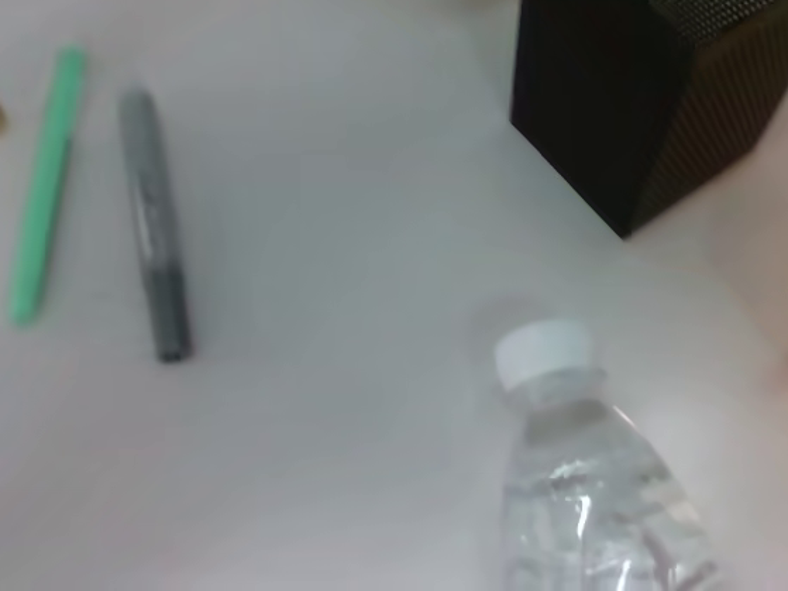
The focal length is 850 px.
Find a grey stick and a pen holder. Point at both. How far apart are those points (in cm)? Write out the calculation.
Grey stick: pixel (154, 239), depth ≈ 31.2 cm
Pen holder: pixel (677, 41), depth ≈ 22.9 cm
Gap in the image plane ≈ 17.7 cm
Depth gap = 31.2 - 22.9 = 8.3 cm
Distance = √(gap in the image plane² + depth gap²) = √(17.7² + 8.3²) = 19.5 cm
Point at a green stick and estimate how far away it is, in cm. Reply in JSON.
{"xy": [42, 182], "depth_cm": 32.4}
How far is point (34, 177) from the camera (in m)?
0.33
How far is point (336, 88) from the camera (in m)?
0.36
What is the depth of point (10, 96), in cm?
35.6
